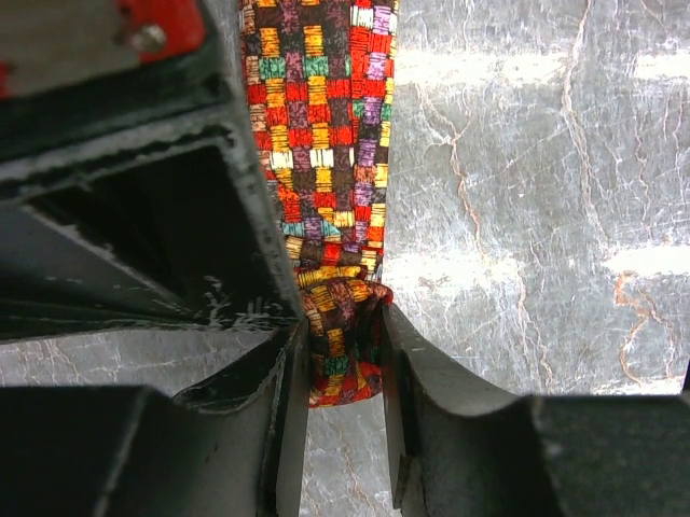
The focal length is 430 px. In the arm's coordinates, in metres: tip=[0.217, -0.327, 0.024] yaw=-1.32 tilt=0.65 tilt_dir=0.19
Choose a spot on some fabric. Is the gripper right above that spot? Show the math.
Fabric: at (317, 56)
Spot straight below the gripper: (346, 313)
Offset right in the image ≈ -0.009 m
Offset up in the image ≈ 0.085 m
Image right, in the arm's axes = (cos(yaw), sin(yaw)) = (cos(-1.32), sin(-1.32)) = (0.248, -0.969)
Image up, in the arm's axes = (-sin(yaw), cos(yaw)) = (0.969, 0.248)
Move = offset right * image right + offset up * image up = -0.009 * (0.248, -0.969) + 0.085 * (0.969, 0.248) = (0.080, 0.030) m
Target = tip + move = (0.217, -0.327) + (0.080, 0.030) = (0.297, -0.297) m
Length of the move = sqrt(0.080^2 + 0.030^2) = 0.085 m
Lined up (within 0.02 m)? 0.085 >= 0.02, so no
